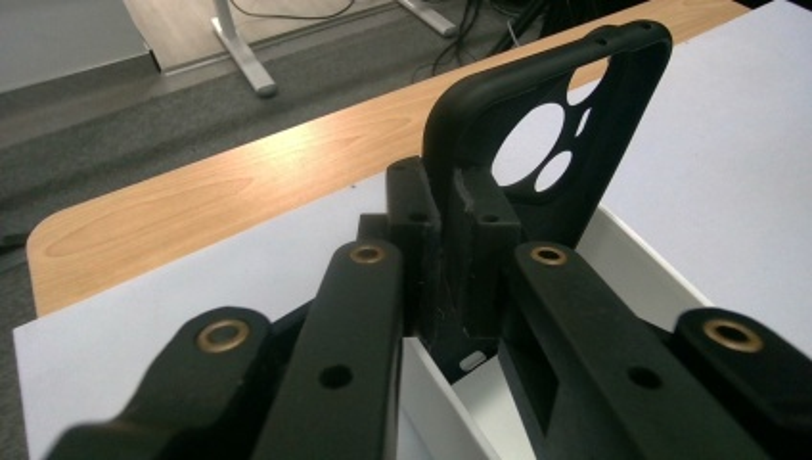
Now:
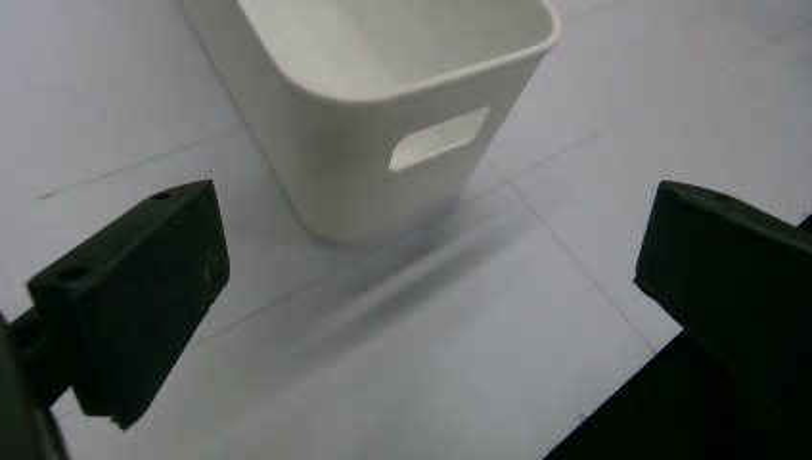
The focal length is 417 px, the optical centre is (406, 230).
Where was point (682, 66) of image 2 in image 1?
out of view
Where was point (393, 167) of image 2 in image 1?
out of view
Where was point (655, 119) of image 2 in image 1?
out of view
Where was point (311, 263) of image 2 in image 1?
out of view
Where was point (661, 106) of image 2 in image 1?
out of view
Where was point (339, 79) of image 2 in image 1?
out of view
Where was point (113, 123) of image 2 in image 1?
out of view
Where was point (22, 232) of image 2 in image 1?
out of view
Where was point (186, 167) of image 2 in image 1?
out of view
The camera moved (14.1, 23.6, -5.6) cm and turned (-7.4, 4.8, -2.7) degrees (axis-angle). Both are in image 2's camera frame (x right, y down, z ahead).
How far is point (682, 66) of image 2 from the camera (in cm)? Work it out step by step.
Match in image 1: out of view, so can't triangulate
Estimated depth ≈ 30.4 cm
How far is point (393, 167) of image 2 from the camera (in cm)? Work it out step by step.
Match in image 1: out of view, so can't triangulate
Estimated depth ≈ 14.8 cm
